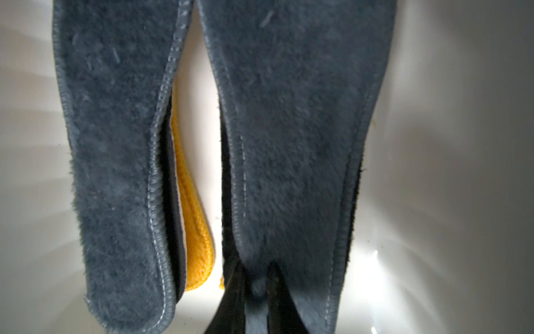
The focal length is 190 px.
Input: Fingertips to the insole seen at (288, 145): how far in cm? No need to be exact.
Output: roughly 6 cm
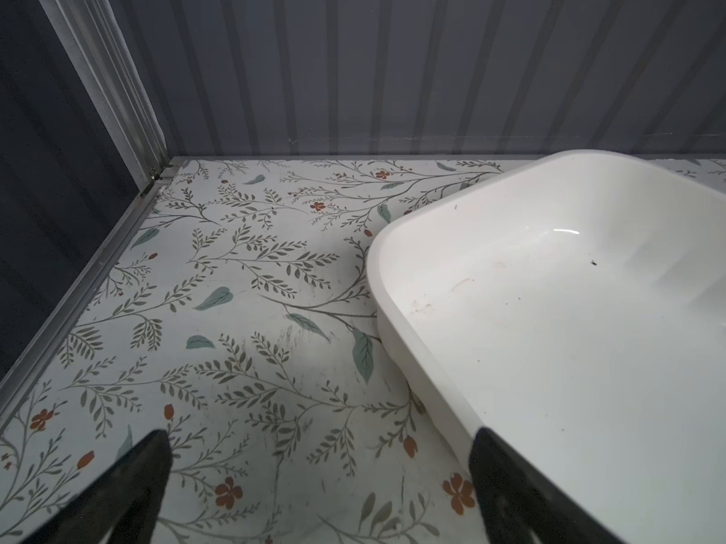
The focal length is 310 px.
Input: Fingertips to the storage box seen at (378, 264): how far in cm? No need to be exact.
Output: roughly 10 cm
